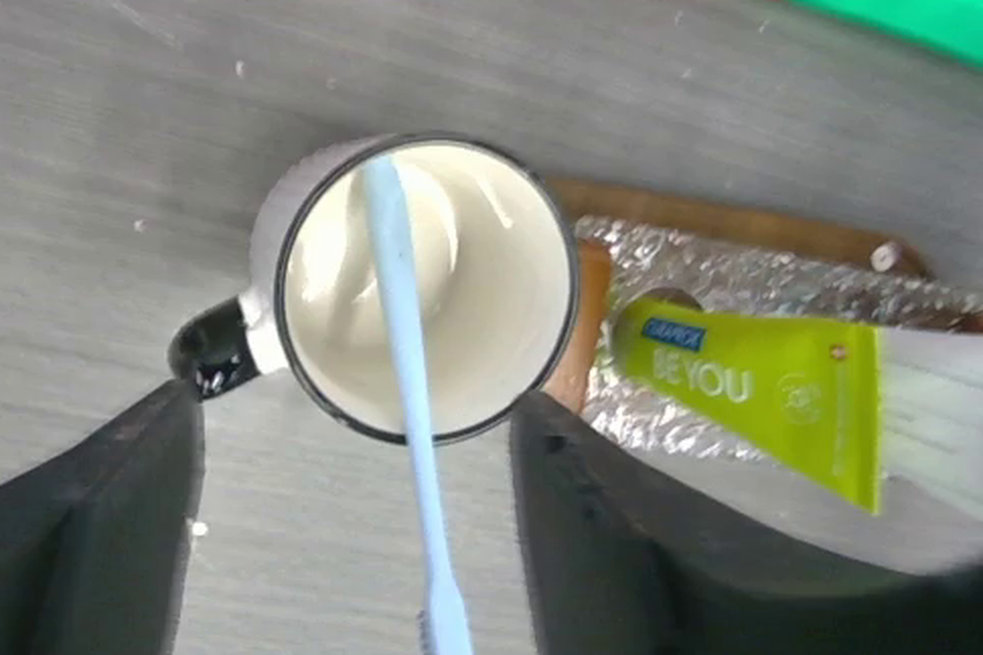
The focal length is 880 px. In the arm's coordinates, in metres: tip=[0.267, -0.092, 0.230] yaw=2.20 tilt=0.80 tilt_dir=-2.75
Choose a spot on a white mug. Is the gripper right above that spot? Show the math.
White mug: at (495, 244)
Where the gripper would land: (262, 320)
Gap right in the image ~ 0.083 m
Gap up in the image ~ 0.021 m
Image right, in the arm's axes = (cos(yaw), sin(yaw)) = (cos(2.20), sin(2.20)) = (-0.589, 0.808)
Image up, in the arm's axes = (-sin(yaw), cos(yaw)) = (-0.808, -0.589)
Move = gap right * image right + gap up * image up = 0.083 * (-0.589, 0.808) + 0.021 * (-0.808, -0.589) = (-0.066, 0.055) m
New position = tip + move = (0.267, -0.092) + (-0.066, 0.055) = (0.201, -0.037) m
Distance to move = sqrt((-0.066)**2 + 0.055**2) = 0.086 m
Lined up (within 0.02 m)? 0.086 >= 0.02, so no
